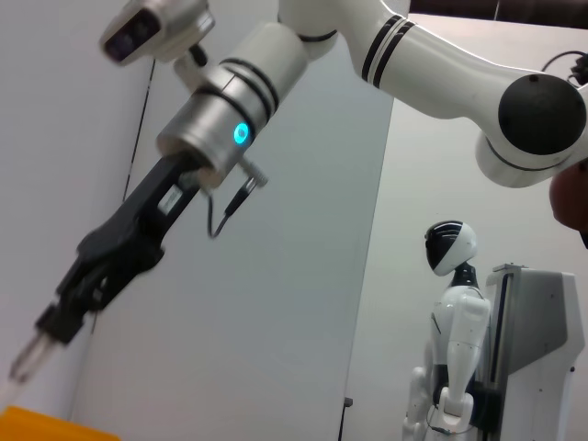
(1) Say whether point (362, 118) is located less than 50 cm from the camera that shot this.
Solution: Nope
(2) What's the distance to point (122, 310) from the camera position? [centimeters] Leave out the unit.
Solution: 87.2
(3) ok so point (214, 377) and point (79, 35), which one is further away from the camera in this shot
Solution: point (214, 377)
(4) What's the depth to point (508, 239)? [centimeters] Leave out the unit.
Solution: 257.2
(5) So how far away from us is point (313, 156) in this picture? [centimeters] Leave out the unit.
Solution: 86.9
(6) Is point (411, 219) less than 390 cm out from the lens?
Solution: Yep
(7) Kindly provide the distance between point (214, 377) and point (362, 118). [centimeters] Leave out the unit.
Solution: 45.1
